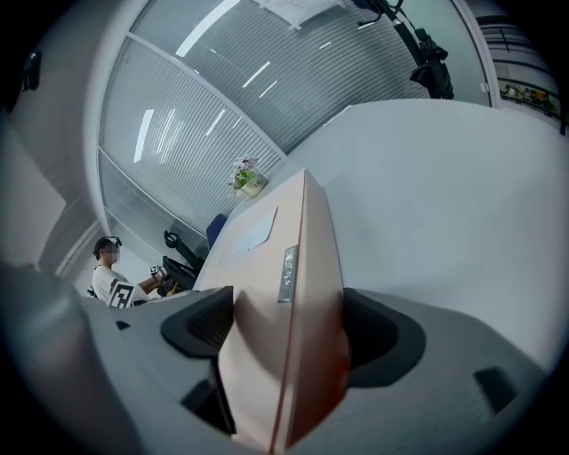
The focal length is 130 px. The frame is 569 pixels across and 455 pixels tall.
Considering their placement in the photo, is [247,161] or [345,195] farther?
[247,161]

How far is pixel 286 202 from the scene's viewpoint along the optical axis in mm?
127

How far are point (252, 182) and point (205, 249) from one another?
3.931 ft

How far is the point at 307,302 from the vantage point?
0.222 ft

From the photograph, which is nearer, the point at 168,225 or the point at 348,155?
the point at 348,155

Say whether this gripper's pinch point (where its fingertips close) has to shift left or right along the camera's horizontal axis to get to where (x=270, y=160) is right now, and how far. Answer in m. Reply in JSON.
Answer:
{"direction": "left", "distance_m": 0.080}

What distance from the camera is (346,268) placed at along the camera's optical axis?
0.367 ft

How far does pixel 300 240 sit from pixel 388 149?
199mm

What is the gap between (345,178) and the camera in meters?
0.198

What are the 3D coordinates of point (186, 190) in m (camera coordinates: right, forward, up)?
(-0.771, 0.888, 0.258)

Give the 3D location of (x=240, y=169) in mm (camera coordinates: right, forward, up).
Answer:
(-197, 548, 239)

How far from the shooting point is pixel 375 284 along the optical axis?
87 mm

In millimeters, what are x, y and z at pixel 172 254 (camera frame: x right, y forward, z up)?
(-1603, 1557, -442)

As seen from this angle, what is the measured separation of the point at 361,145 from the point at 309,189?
0.651ft

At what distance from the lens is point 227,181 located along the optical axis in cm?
84.8

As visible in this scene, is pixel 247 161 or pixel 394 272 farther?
pixel 247 161

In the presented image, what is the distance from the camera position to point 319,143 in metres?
0.420

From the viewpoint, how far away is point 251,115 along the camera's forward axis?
0.589 metres

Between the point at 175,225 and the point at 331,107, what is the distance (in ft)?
5.330

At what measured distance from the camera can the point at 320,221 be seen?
0.117 metres

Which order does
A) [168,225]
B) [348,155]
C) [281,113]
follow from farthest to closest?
[168,225] → [281,113] → [348,155]

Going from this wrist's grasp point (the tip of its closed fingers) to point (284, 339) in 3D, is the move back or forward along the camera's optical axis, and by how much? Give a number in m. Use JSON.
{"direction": "back", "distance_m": 0.048}

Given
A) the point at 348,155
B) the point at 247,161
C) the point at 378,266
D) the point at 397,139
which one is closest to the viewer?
the point at 378,266

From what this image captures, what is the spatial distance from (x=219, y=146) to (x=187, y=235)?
3.449 feet

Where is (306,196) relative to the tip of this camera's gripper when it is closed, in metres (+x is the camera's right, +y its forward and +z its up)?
(0.025, 0.010, 0.077)

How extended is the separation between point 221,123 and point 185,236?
3.977ft

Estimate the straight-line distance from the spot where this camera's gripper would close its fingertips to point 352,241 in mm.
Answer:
85
